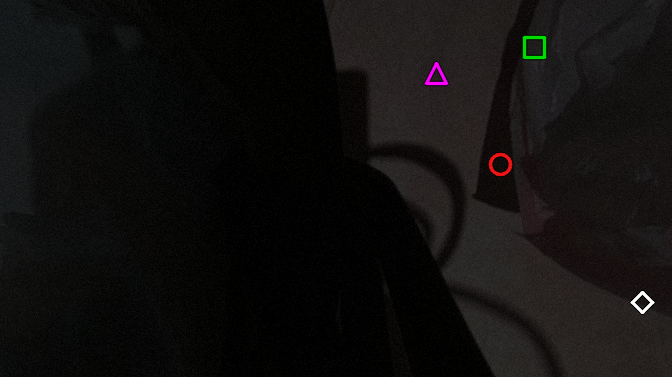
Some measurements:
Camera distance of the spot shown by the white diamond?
10.5 inches
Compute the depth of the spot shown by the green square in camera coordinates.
14.5 inches
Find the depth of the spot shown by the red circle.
15.8 inches
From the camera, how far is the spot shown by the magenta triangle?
15.4 inches
